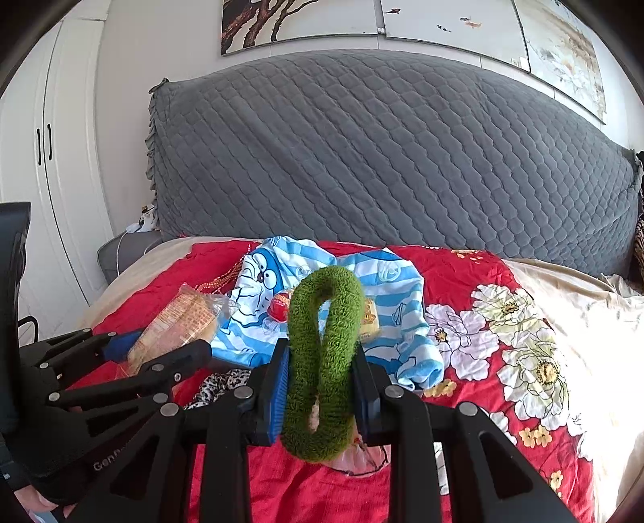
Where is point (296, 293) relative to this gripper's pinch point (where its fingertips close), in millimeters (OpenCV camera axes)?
(-13, -30, -4)

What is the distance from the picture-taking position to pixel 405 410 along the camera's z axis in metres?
0.07

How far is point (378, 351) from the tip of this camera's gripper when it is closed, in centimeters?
21.4

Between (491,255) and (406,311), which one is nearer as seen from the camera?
(406,311)

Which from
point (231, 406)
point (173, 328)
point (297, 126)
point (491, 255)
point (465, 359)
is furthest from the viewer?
point (297, 126)

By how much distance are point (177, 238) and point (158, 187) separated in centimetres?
21.2

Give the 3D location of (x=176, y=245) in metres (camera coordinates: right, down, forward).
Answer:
(-0.442, -0.111, 0.666)

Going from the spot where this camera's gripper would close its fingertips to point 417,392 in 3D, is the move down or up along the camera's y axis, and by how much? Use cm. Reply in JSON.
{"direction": "down", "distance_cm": 8.1}

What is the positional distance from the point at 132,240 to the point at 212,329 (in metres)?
1.04

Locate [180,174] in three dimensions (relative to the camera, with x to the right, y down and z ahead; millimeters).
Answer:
(-454, -349, 660)

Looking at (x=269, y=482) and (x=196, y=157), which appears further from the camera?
(x=196, y=157)

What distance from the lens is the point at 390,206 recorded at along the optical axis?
608 mm

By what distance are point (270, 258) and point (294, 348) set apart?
341 mm

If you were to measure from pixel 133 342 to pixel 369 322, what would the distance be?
281 millimetres

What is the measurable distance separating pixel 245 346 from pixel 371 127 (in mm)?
576

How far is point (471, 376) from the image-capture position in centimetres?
25.1

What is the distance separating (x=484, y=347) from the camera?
287 mm

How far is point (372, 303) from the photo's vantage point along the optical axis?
1.193 ft

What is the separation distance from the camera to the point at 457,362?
0.28 meters

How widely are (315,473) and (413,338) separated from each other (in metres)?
0.18

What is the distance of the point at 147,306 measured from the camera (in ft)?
1.30

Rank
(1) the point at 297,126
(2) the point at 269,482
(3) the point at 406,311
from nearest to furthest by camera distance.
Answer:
1. (2) the point at 269,482
2. (3) the point at 406,311
3. (1) the point at 297,126

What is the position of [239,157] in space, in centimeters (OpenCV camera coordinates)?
(-23.2, -35.5, 61.9)

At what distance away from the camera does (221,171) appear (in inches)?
25.31

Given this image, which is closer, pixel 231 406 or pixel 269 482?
pixel 231 406

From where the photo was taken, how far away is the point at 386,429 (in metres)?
0.06

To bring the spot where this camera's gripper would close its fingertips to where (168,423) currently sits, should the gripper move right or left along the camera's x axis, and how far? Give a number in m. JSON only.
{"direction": "left", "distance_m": 0.048}
